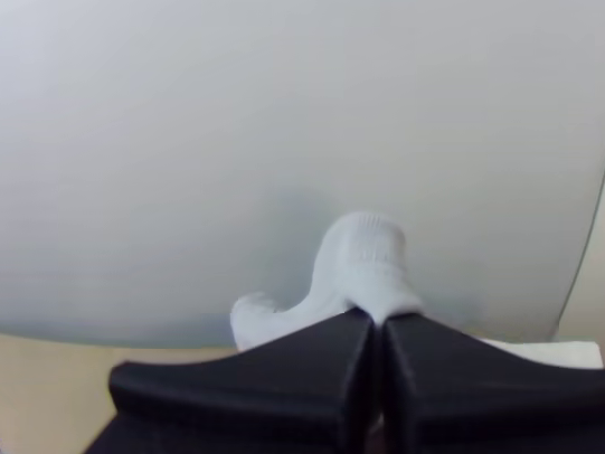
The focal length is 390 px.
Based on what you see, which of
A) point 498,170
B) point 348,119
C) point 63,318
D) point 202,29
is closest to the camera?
point 202,29

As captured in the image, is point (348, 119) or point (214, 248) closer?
point (348, 119)

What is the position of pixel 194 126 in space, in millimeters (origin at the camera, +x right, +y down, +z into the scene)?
(-139, -122, 458)

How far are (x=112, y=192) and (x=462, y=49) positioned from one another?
0.509 metres

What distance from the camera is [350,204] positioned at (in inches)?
20.74

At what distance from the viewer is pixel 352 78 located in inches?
17.50

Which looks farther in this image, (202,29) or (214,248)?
(214,248)

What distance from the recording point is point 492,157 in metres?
0.508

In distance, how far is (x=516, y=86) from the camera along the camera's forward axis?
457mm

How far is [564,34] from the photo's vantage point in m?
0.416

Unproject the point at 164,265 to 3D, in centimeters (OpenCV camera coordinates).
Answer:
(-20.8, 5.8, 54.9)

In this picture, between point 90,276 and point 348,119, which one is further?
point 90,276

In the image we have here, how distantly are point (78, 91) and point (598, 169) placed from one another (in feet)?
2.732

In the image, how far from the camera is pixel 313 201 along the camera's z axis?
1.706ft

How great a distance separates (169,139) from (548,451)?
0.493 m

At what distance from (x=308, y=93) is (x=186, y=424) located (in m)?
0.449

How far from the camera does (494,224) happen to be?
563 millimetres

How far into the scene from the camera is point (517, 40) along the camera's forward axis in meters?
0.423

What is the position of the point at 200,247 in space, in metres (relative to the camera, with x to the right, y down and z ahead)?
(-0.147, 0.030, 0.539)

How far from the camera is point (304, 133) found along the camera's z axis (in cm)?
47.5

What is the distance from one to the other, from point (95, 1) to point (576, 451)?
21.09 inches

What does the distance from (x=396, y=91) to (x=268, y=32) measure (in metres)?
0.176

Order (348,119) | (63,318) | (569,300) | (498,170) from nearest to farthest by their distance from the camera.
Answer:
(348,119) → (498,170) → (63,318) → (569,300)
